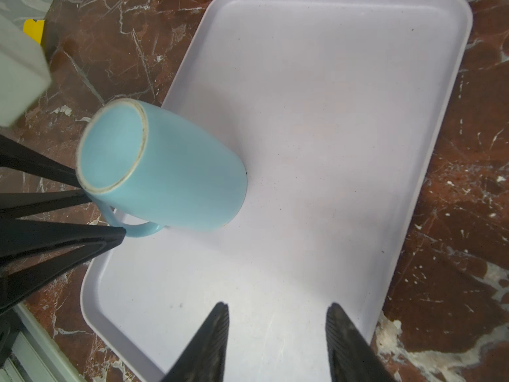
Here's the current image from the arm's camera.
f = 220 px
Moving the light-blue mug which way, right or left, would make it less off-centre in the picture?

right

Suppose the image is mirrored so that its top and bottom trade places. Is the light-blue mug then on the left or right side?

left

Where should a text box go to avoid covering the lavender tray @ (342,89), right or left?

left

